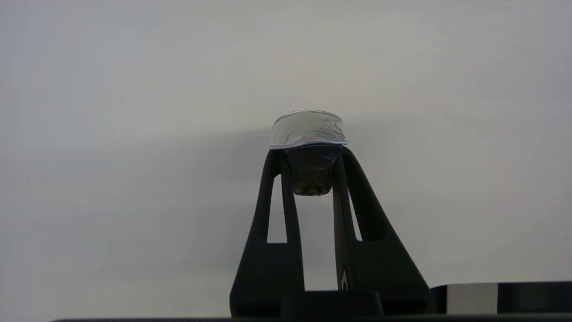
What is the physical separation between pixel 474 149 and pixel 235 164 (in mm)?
150

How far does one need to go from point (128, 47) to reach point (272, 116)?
10.0 cm

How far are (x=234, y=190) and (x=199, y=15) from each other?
0.362 ft

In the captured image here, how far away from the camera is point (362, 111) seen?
176 mm

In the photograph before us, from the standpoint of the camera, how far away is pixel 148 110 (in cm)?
18.7

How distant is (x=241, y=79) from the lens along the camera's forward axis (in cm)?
17.8

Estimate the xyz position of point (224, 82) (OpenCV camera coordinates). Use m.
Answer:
(-0.041, -0.052, 0.179)

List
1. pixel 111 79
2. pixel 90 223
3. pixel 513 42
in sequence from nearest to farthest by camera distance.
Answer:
pixel 513 42
pixel 111 79
pixel 90 223

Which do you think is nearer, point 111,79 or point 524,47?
point 524,47

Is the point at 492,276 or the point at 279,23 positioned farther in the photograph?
the point at 492,276

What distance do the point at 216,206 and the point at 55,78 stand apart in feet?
0.440

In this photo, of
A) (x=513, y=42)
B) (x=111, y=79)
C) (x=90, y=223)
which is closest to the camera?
(x=513, y=42)

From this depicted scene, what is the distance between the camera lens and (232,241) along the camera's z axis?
20.3 centimetres

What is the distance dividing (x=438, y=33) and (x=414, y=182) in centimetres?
8.8

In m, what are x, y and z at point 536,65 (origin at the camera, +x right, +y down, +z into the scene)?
(0.141, -0.057, 0.163)

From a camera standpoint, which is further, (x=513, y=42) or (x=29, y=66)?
(x=29, y=66)

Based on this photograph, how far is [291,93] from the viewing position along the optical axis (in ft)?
0.582

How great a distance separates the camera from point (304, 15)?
0.167 meters

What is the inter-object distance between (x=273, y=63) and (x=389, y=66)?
0.225 ft

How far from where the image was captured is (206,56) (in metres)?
0.176

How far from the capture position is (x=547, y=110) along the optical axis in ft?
0.551

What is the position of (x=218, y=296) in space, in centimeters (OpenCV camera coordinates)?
(-5.4, 9.7, 21.3)

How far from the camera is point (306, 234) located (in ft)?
0.635
